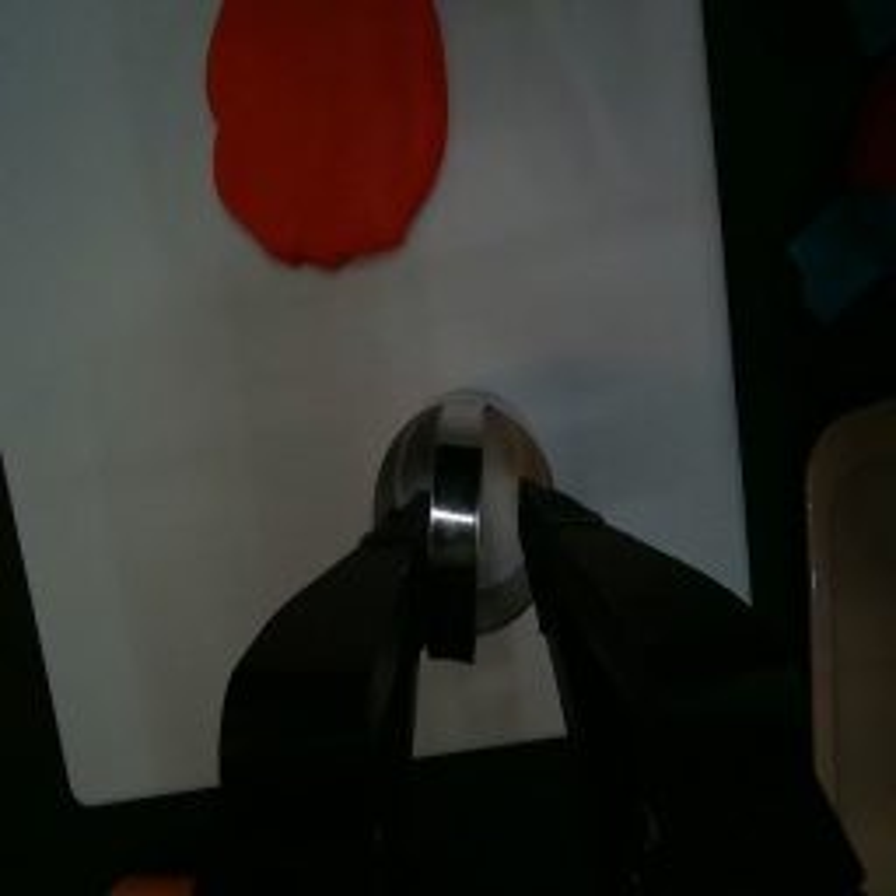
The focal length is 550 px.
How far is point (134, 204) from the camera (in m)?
0.196
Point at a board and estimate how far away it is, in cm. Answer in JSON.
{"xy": [141, 421], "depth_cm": 20.5}
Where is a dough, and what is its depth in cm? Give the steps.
Pixel: (323, 134)
Edge pixels: (215, 134), (446, 134)
Apparent size = 446 - 215 = 231 px
Physical size ≈ 8.0 cm
Distance from the camera = focal length · physical size / apparent size = 550 · 8.0 / 231 = 19.0 cm
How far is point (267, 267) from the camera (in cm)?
19.5
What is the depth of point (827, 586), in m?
0.184
